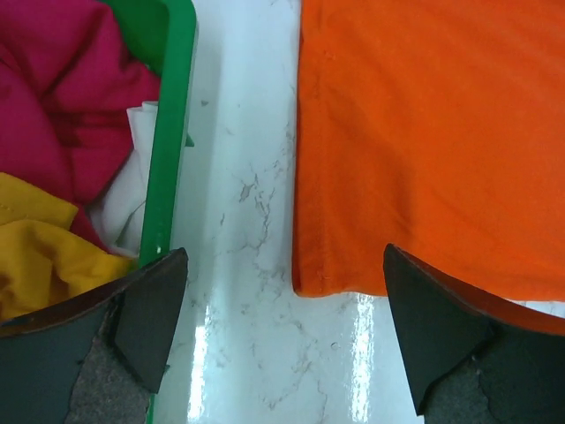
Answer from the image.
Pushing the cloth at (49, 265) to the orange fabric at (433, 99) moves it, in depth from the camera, farther
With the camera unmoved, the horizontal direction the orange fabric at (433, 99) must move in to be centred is left.
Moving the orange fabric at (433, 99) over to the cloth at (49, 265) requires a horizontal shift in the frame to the left.
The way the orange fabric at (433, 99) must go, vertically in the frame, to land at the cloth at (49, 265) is down.
